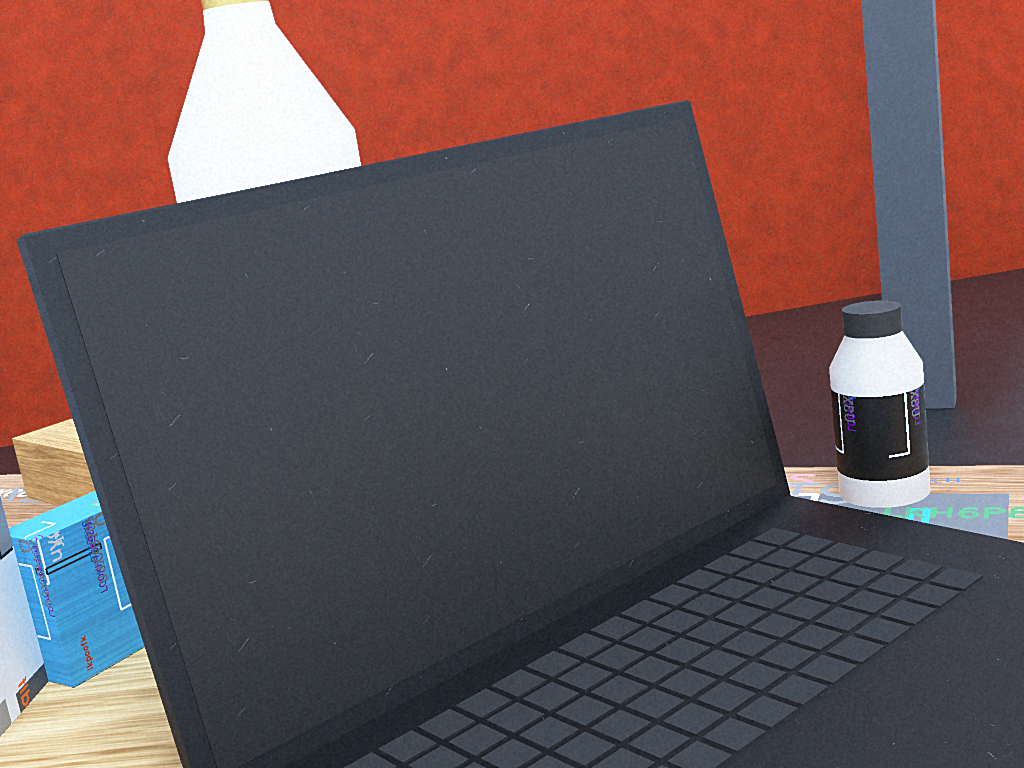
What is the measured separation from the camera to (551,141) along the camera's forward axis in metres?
0.584

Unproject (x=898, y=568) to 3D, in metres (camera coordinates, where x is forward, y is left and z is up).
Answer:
(0.560, -0.172, -0.082)

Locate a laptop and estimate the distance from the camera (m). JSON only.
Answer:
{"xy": [497, 481], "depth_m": 0.547}

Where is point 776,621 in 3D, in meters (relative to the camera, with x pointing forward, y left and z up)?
(0.528, -0.111, -0.100)

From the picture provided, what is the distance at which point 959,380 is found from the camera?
328.3 cm

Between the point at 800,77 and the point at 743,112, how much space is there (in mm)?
222

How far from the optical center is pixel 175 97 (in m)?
3.888

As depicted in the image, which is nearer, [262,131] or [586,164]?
[262,131]

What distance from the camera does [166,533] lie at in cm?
45.2

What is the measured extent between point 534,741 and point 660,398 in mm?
205

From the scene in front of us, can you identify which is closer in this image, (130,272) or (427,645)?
(130,272)

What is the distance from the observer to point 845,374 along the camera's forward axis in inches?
25.76

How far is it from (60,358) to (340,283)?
0.383 ft

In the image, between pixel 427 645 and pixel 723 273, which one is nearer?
pixel 427 645

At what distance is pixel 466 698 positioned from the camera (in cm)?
50.4

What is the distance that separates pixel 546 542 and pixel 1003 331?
3435 mm

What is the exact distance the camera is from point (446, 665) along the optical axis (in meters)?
0.523

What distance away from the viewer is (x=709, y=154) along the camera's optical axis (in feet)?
13.722
